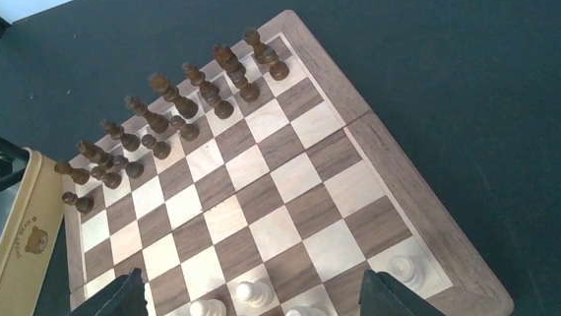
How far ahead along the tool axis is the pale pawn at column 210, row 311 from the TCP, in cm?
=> 10.6 cm
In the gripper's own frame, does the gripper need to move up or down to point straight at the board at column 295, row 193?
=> down
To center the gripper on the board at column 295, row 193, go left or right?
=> right
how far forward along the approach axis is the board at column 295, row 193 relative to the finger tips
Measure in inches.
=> 6.4 in
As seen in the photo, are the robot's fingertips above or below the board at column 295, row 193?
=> below
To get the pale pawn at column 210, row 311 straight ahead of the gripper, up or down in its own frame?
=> down
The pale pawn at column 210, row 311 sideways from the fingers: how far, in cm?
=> left by 2.5 cm
